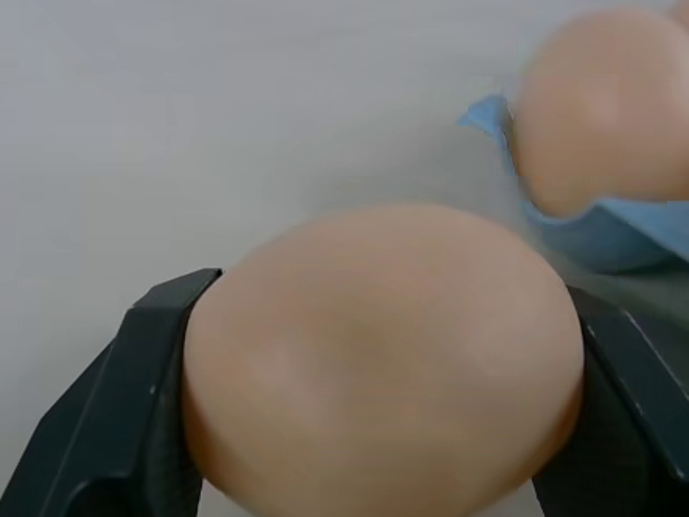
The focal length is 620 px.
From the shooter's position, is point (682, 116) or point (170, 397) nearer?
point (170, 397)

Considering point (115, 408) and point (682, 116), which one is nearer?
point (115, 408)

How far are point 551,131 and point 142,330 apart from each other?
8.5 centimetres

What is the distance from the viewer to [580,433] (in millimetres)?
72

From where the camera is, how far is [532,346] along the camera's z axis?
0.223 feet

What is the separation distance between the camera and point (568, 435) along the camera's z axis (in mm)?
71

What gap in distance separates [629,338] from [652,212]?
2.9 centimetres

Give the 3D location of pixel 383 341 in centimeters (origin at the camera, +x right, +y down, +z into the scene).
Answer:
(0.4, 0.9, 6.6)

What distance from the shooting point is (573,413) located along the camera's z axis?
2.76 inches

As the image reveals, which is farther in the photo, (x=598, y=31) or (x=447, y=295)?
(x=598, y=31)

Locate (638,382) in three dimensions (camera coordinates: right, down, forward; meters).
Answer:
(0.032, 0.013, 0.067)

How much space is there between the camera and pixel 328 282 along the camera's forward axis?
0.071 meters

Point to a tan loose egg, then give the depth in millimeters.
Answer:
(381, 368), 64 millimeters

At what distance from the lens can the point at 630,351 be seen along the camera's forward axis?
0.240ft

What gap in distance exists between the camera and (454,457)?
63 millimetres

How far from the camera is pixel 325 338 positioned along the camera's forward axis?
66mm

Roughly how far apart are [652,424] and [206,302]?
0.166 ft
